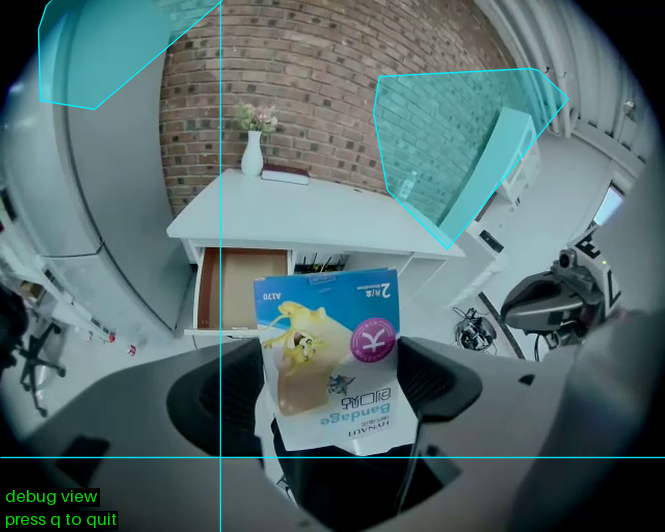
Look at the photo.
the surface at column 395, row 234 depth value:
64.5 centimetres
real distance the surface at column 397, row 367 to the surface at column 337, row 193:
84.3 centimetres
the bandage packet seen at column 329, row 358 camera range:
7.1 centimetres
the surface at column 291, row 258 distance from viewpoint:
53.9 centimetres
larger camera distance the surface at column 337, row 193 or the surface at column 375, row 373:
The surface at column 337, row 193
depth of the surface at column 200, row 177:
68.0 centimetres
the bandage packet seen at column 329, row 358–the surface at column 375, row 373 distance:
2.9 centimetres
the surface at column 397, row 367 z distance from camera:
7.8 centimetres
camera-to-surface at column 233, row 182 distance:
58.8 centimetres
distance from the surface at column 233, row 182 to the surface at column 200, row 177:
36.1 centimetres
